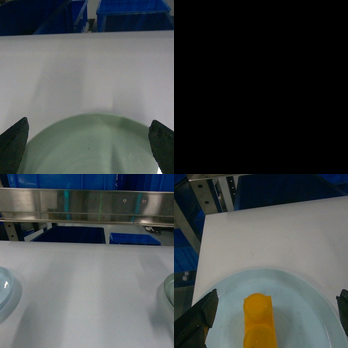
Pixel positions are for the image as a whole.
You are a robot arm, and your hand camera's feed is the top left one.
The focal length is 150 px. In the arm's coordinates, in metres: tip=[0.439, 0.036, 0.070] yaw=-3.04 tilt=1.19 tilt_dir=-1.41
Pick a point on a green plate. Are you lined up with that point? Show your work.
Green plate: pixel (91, 144)
Where the gripper would land if it went straight down: (93, 152)
Error right in the image ≈ -0.002 m
Error up in the image ≈ 0.008 m
Image right, in the arm's axes = (cos(yaw), sin(yaw)) = (cos(-3.04), sin(-3.04)) = (-0.995, -0.101)
Image up, in the arm's axes = (-sin(yaw), cos(yaw)) = (0.101, -0.995)
Move = error right · image right + error up · image up = -0.002 · (-0.995, -0.101) + 0.008 · (0.101, -0.995) = (0.003, -0.008) m
New position = tip + move = (0.439, 0.036) + (0.003, -0.008) = (0.442, 0.028) m
Length of the move = √(0.003² + (-0.008)²) = 0.009 m
Lined up (within 0.02 m)? 0.009 < 0.02, so yes
